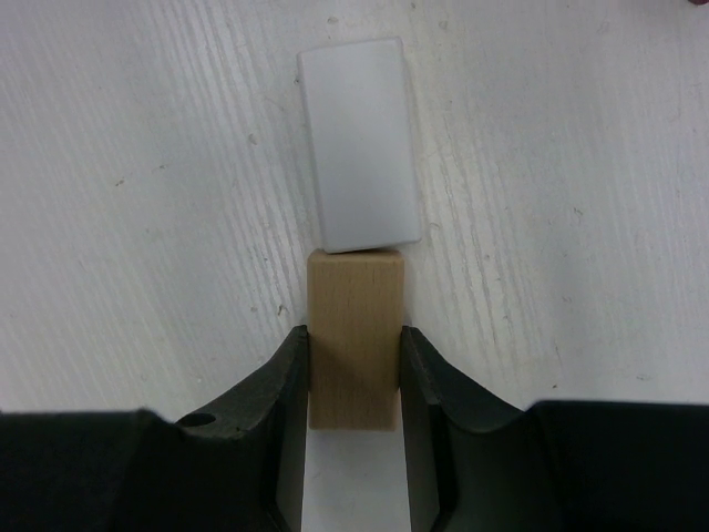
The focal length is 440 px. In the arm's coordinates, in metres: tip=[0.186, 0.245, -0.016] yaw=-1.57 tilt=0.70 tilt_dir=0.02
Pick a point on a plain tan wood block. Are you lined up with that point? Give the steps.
Plain tan wood block: at (355, 321)
Going straight down, the gripper lands at: (359, 325)
Gap right in the picture ~ -0.001 m
Gap up in the picture ~ 0.006 m
Picture right, in the arm's axes = (cos(yaw), sin(yaw)) = (cos(-1.57), sin(-1.57)) = (0.001, -1.000)
Picture up, in the arm's axes = (-sin(yaw), cos(yaw)) = (1.000, 0.001)
Move = gap right * picture right + gap up * picture up = -0.001 * (0.001, -1.000) + 0.006 * (1.000, 0.001) = (0.006, 0.001) m
Target = tip + move = (0.186, 0.245) + (0.006, 0.001) = (0.192, 0.246) m
Distance to move = sqrt(0.006**2 + 0.001**2) = 0.006 m
Lined up (within 0.02 m)? 0.006 < 0.02, so yes
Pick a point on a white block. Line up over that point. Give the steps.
White block: at (360, 142)
Going straight down, the gripper lands at: (359, 325)
Gap right in the picture ~ 0.001 m
Gap up in the picture ~ 0.059 m
Picture right, in the arm's axes = (cos(yaw), sin(yaw)) = (cos(-1.57), sin(-1.57)) = (0.001, -1.000)
Picture up, in the arm's axes = (-sin(yaw), cos(yaw)) = (1.000, 0.001)
Move = gap right * picture right + gap up * picture up = 0.001 * (0.001, -1.000) + 0.059 * (1.000, 0.001) = (0.059, -0.001) m
Target = tip + move = (0.186, 0.245) + (0.059, -0.001) = (0.245, 0.244) m
Distance to move = sqrt(0.059**2 + (-0.001)**2) = 0.059 m
Lined up already (within 0.02 m)? 0.059 >= 0.02, so no
